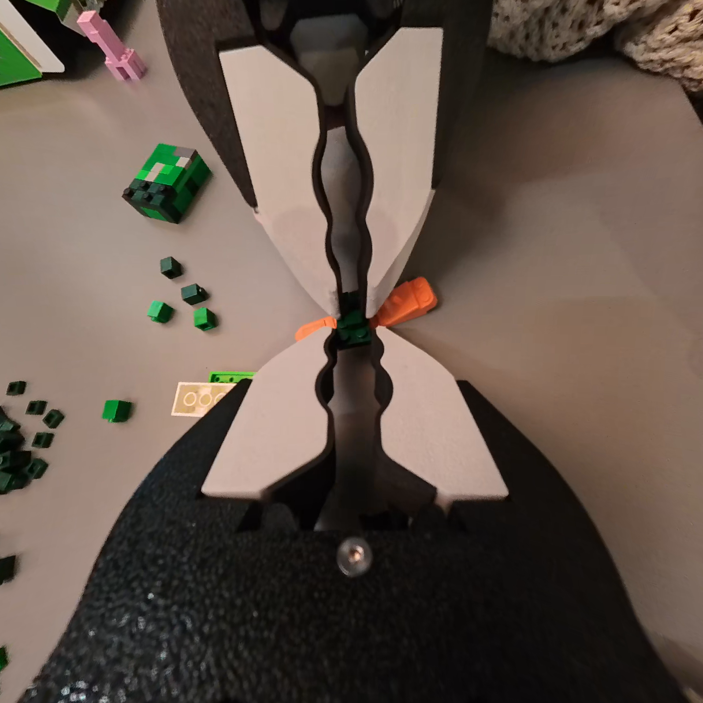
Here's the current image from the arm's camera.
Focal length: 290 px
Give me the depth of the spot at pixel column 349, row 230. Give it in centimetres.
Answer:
About 17.6 cm.
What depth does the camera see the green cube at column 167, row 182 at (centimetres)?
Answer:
Depth: 19.0 cm.
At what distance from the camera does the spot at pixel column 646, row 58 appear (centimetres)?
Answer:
It's about 16.8 cm away.
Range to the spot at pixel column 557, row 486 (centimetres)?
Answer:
Depth: 6.5 cm.
